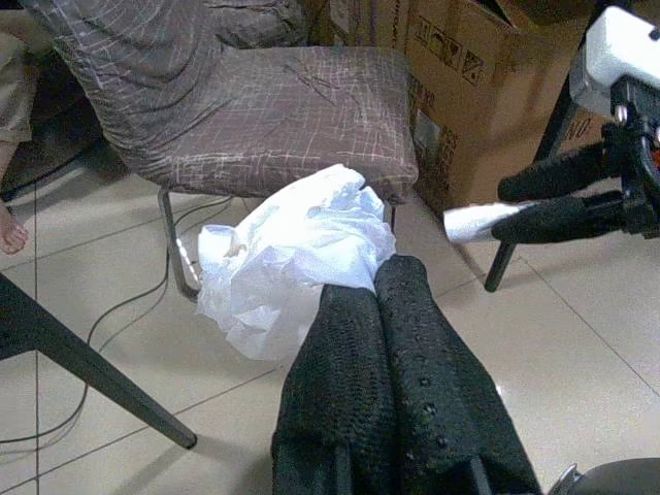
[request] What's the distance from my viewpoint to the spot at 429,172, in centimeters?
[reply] The camera is 102cm from the spot at 429,172.
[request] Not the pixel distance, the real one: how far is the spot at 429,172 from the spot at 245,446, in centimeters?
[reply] roughly 71cm
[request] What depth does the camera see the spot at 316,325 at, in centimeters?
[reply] It's roughly 8cm from the lens.
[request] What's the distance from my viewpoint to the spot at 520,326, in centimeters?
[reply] Roughly 87cm.
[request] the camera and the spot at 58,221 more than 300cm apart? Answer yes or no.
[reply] no
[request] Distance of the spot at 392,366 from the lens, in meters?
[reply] I'd estimate 0.06m.
